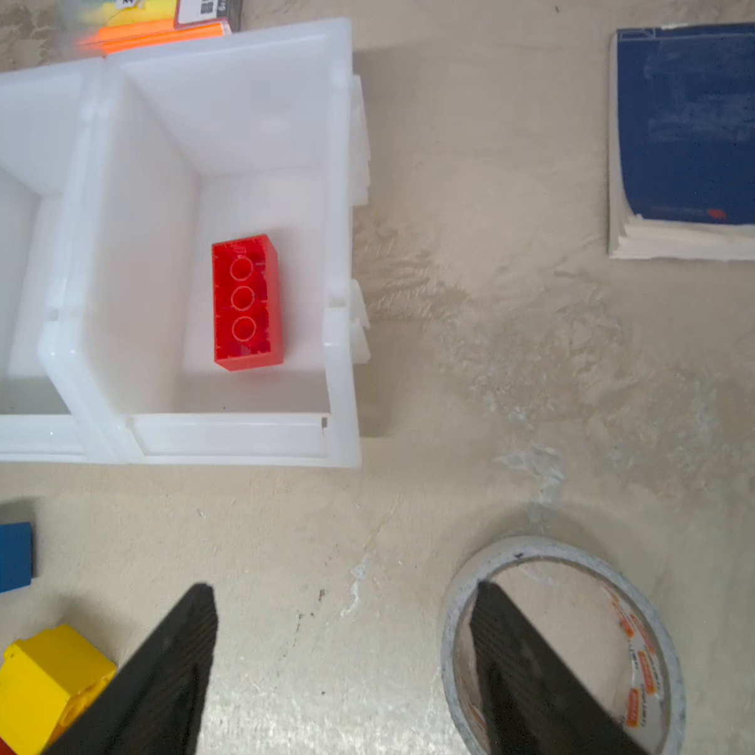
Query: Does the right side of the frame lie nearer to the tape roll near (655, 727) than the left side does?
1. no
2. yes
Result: 2.
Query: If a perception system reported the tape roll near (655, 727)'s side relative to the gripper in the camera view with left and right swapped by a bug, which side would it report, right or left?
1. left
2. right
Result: 1.
